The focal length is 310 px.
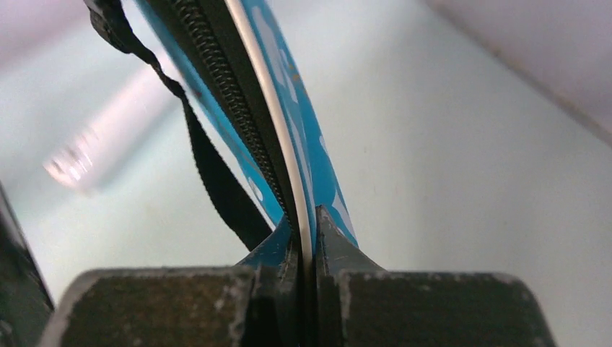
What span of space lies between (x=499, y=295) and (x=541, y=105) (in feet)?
1.74

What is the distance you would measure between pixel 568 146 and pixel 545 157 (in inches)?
1.45

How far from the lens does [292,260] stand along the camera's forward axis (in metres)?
0.09

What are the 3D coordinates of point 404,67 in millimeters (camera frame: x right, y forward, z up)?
(150, 484, 166)

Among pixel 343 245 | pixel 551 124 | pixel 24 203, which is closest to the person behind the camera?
pixel 343 245

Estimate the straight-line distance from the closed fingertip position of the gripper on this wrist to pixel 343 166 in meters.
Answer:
0.29

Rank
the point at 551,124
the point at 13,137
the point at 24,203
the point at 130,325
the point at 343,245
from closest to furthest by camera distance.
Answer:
1. the point at 130,325
2. the point at 343,245
3. the point at 551,124
4. the point at 24,203
5. the point at 13,137

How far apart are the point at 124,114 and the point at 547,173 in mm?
585

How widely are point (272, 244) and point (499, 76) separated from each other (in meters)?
0.50

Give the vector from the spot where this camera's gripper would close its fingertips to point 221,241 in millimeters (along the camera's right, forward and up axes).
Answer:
(-118, 270, -73)

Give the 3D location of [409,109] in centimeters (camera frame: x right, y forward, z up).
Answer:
(14.9, 45.9, 9.5)

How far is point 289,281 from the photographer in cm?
7.4

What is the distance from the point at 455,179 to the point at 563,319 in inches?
7.70

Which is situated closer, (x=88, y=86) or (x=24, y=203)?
(x=24, y=203)

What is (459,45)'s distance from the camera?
0.49m

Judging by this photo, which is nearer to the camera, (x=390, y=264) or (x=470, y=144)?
(x=390, y=264)

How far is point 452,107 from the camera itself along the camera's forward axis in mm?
455

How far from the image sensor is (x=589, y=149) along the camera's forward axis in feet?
1.36

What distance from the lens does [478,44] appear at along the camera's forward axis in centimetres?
48.8

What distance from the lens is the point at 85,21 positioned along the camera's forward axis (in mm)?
582

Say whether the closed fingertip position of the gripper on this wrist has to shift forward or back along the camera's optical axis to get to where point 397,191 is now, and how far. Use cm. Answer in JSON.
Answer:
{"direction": "forward", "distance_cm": 27.1}

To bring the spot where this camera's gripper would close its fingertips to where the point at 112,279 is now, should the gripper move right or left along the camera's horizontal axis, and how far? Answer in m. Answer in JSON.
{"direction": "left", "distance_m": 0.021}

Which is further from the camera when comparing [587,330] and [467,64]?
[467,64]

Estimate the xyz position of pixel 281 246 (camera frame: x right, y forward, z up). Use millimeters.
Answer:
(-8, 94, -22)

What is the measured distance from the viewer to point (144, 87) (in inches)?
18.59

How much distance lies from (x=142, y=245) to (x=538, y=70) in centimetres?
62.1

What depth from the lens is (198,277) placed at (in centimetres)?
3.3
